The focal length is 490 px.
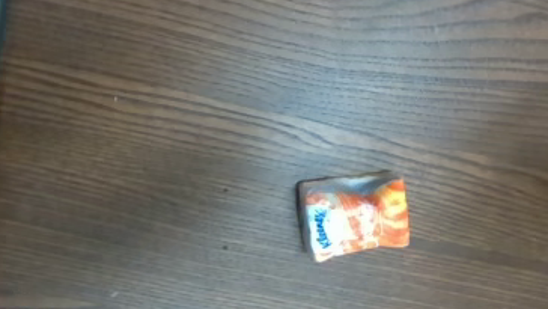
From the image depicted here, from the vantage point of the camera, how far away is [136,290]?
359 mm

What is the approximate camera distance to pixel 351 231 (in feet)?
1.105

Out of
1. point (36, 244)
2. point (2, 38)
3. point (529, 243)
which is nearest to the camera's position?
point (2, 38)

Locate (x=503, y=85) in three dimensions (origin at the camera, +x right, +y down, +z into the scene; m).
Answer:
(0.178, -0.054, 0.372)

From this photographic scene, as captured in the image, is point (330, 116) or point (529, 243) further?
point (529, 243)

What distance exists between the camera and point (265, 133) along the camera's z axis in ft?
1.172

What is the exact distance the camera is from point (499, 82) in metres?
0.371

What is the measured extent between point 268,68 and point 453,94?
0.143 m

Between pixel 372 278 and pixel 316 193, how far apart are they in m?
0.087

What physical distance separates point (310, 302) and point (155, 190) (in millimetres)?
144

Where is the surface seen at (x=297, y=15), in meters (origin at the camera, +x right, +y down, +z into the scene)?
(0.017, -0.099, 0.352)

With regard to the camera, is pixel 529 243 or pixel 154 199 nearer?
pixel 154 199

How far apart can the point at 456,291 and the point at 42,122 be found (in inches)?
13.22

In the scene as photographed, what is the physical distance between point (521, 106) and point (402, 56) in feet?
0.346

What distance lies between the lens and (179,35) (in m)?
0.345

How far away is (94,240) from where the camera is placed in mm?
353

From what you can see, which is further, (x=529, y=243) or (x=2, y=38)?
(x=529, y=243)

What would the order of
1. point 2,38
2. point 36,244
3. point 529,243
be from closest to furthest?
point 2,38, point 36,244, point 529,243

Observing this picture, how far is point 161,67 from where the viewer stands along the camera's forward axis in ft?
1.135

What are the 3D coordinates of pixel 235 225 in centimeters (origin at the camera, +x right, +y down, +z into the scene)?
(-2.8, 5.2, 36.2)

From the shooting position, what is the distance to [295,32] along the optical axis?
0.352m

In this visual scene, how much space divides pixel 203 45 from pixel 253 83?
43 millimetres

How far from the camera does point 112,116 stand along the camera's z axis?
34.6 cm
